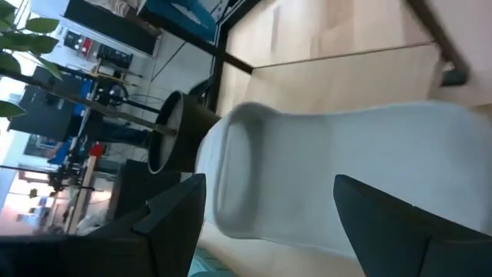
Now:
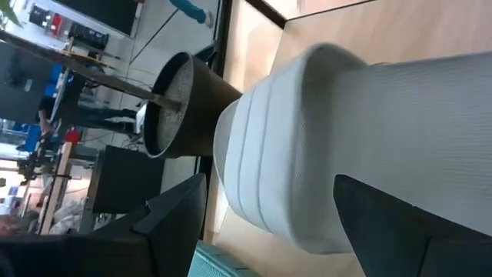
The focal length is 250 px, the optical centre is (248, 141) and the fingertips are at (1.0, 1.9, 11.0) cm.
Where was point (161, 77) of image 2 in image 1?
[162, 109]
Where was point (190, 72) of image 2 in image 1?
[181, 109]
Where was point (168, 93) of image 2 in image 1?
[170, 120]
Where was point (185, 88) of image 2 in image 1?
[178, 120]
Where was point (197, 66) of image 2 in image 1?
[187, 104]
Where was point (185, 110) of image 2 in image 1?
[176, 138]
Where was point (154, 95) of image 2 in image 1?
[155, 124]
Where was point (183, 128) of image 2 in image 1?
[175, 151]
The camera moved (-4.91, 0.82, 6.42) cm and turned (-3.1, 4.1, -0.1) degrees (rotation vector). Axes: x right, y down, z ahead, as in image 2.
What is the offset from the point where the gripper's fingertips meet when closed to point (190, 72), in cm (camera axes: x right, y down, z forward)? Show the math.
Match in image 1: (181, 109)
Lens distortion: small
Without the rotation = (181, 109) rotated by (3.1, -4.1, 0.1) degrees = (161, 94)
Disparity in x = 161 - 190 = -29 px
Pixels from centre = 161 - 248 = -87 px
Depth = (focal length · move right - pixels from centre · move ahead) / disparity = (250 · (-4.91) - (-87) · 6.42) / (-29) = (-1227.5 - (-558.54)) / (-29) = -668.96 / (-29) = 23.1 cm
Right of the camera = (x - centre x) · depth / focal length = (190 - 248) · 23.1 / 250 = -5.4 cm
Down from the camera = (y - centre y) · depth / focal length = (72 - 141) · 23.1 / 250 = -6.4 cm
Offset = (right, down, depth) - fingertips = (-5.4, -6.4, 23.1) - (1.0, 1.9, 11.0) = (-6.4, -8.3, 12.1) cm
Would closing now pinch that exact spot? no
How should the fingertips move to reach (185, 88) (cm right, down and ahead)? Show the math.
Match in image 1: (178, 120)
Lens distortion: small
Without the rotation = (178, 120) rotated by (3.1, -4.1, 0.1) degrees = (158, 106)
Disparity in x = 158 - 185 = -27 px
Pixels from centre = 158 - 248 = -90 px
Depth = (focal length · move right - pixels from centre · move ahead) / disparity = (250 · (-4.91) - (-90) · 6.42) / (-27) = (-1227.5 - (-577.8)) / (-27) = -649.7 / (-27) = 24.1 cm
Right of the camera = (x - centre x) · depth / focal length = (185 - 248) · 24.1 / 250 = -6.1 cm
Down from the camera = (y - centre y) · depth / focal length = (88 - 141) · 24.1 / 250 = -5.1 cm
Offset = (right, down, depth) - fingertips = (-6.1, -5.1, 24.1) - (1.0, 1.9, 11.0) = (-7.1, -7.0, 13.1) cm
Would closing now pinch that exact spot? no
